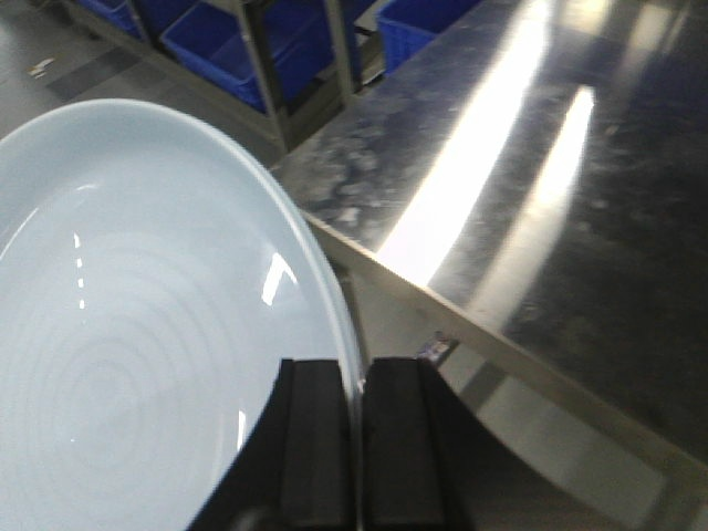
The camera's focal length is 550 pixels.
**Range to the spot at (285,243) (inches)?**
Looks like 6.0 in.

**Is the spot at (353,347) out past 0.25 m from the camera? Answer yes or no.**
No.

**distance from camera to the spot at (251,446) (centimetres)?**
8.4 cm or so.

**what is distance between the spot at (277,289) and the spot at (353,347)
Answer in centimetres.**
Close to 4.8 cm.

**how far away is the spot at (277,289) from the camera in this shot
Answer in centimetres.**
Depth: 15.8 cm.

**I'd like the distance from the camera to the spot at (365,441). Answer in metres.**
Around 0.092 m.

